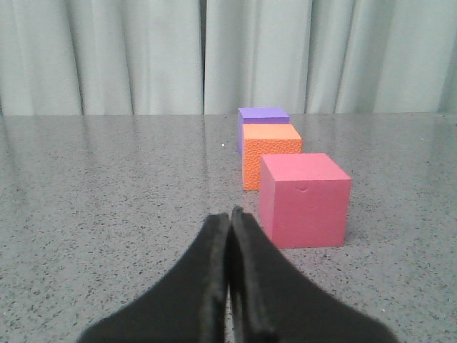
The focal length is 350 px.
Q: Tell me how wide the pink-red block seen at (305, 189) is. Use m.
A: 0.08 m.
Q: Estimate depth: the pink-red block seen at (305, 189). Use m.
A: 0.27 m.
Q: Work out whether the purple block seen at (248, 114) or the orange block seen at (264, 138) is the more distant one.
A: The purple block.
